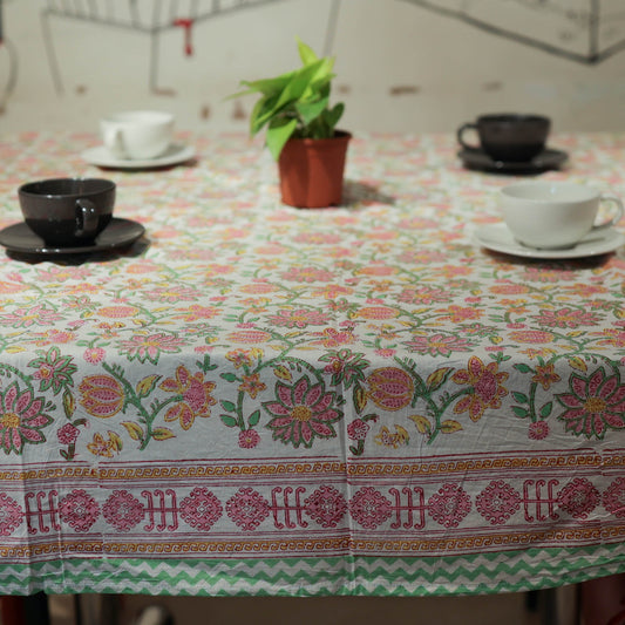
Estimate how far pixel (561,487) lies from the white teacup at pixel (554,212) in the physical scene. (in meters)

0.31

What's the depth to the white saucer at pixel (137,163)? (in meters)

1.84

How far do you reckon pixel (73,463) is from the terracotta flower pot at pixel (313,170)? (in meters)

0.54

